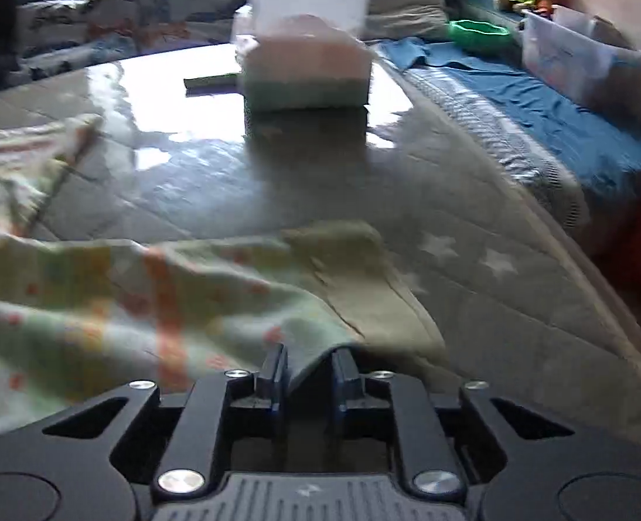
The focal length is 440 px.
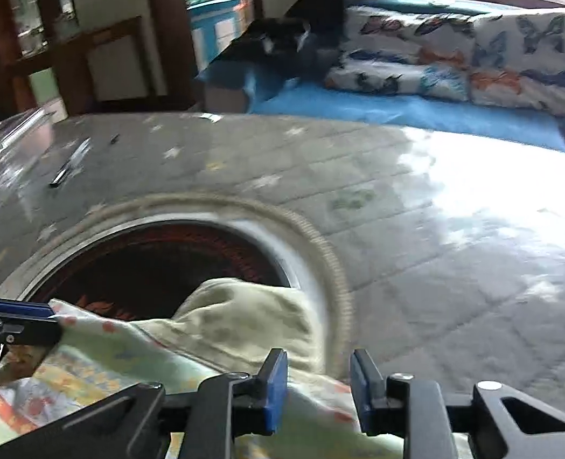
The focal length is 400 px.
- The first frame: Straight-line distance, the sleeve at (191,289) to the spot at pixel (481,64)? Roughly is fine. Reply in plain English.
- Best guess: 1589 millimetres.
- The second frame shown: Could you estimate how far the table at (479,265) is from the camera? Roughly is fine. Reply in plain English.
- About 243 millimetres from the camera.
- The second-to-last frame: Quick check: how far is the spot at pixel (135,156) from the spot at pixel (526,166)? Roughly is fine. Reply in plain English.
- Looks like 903 millimetres.
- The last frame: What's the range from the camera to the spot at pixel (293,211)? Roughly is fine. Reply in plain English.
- It's about 323 millimetres away.
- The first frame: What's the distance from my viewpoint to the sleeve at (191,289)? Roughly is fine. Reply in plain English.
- Depth: 200 millimetres.
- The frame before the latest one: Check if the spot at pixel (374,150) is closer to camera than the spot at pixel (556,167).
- yep
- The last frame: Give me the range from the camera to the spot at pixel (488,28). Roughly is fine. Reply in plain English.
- Roughly 1352 millimetres from the viewpoint.
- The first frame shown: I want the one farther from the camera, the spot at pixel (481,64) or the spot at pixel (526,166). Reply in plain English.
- The spot at pixel (481,64), I'd say.
